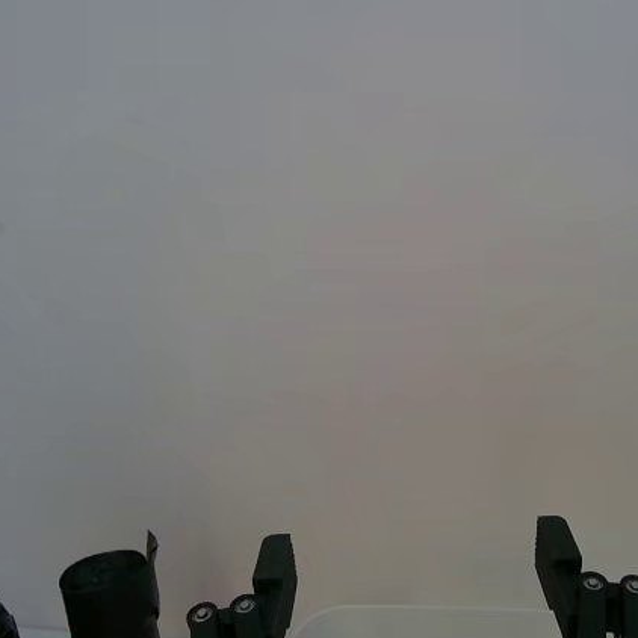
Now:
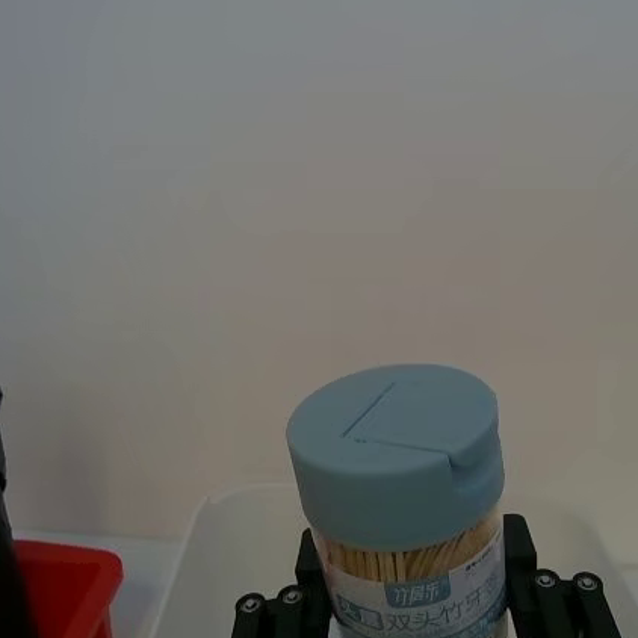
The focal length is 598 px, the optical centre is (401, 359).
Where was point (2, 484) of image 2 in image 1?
[156, 614]
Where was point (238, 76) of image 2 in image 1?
[315, 296]
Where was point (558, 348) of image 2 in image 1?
[599, 482]
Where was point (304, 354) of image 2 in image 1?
[381, 496]
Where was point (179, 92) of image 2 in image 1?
[274, 311]
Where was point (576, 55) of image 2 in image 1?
[573, 252]
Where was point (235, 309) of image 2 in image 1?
[324, 463]
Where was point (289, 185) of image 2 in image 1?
[358, 368]
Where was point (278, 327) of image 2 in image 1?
[359, 475]
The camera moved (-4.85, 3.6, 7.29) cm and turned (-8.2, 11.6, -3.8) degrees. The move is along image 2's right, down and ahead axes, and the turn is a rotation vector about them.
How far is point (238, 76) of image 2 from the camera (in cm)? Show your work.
In image 1: (315, 296)
Lens distortion: small
Corrected for the turn = (315, 296) rotated by (8.2, -11.6, 3.8) degrees = (189, 191)
Parallax in y = 191 - 76 = 115 px
Pixels from centre = 191 - 359 = -168 px
Depth = (focal length × move down - pixels from centre × move ahead) / parallax = (598 × 3.6 - (-168) × 7.29) / 115 = (2152.8 - (-1224.72)) / 115 = 3377.52 / 115 = 29.4 cm
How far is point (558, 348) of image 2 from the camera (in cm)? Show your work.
In image 1: (599, 482)
Lens distortion: small
Corrected for the turn = (599, 482) rotated by (8.2, -11.6, 3.8) degrees = (464, 399)
Parallax in x = 464 - 558 = -94 px
Pixels from centre = 464 - 401 = 63 px
Depth = (focal length × move right - pixels from centre × move ahead) / parallax = (598 × (-4.85) - 63 × 7.29) / (-94) = (-2900.3 - 459.27) / (-94) = -3359.57 / (-94) = 35.7 cm
